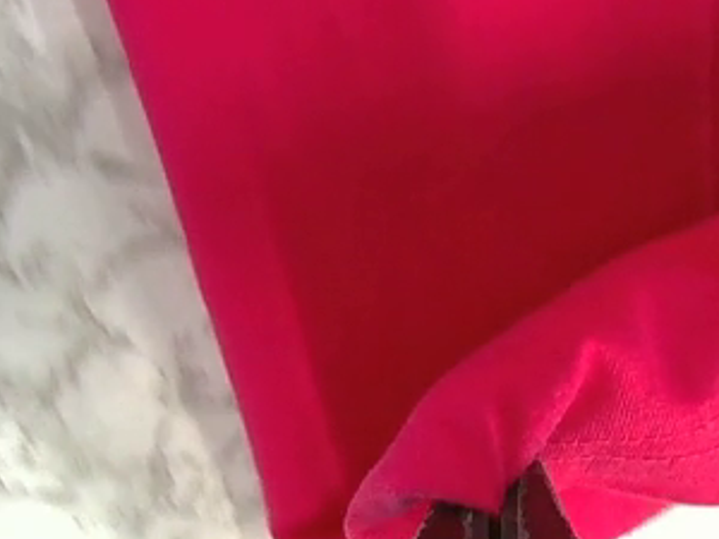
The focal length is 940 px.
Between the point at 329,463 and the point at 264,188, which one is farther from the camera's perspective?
the point at 329,463

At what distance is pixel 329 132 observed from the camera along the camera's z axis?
18.3 centimetres

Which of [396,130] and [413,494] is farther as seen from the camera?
[396,130]

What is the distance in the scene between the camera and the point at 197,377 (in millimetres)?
199

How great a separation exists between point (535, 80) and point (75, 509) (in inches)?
5.11

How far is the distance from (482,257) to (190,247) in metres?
0.062

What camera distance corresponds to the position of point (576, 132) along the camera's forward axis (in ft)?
0.668

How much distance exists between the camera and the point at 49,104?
16.7cm

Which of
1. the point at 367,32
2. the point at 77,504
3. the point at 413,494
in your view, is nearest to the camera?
the point at 413,494

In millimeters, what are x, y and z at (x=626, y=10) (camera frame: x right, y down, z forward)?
(56, -54, 197)

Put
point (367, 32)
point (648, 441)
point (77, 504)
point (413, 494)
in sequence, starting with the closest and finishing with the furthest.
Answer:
1. point (413, 494)
2. point (648, 441)
3. point (367, 32)
4. point (77, 504)

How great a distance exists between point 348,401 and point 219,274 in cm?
4.2

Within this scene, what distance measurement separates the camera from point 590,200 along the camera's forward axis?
8.32 inches

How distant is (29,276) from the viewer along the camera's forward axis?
0.177 metres

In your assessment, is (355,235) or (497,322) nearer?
(355,235)

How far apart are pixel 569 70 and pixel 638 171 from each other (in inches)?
1.26

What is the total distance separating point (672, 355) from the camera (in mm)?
146

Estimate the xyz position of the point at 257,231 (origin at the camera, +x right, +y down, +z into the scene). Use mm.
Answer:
(-19, -7, 186)

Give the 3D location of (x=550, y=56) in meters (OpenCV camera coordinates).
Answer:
(0.039, -0.044, 0.194)

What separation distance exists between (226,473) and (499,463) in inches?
3.93

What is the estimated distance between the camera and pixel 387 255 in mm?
197

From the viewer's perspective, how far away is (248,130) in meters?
0.177

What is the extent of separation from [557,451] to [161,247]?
0.284 ft
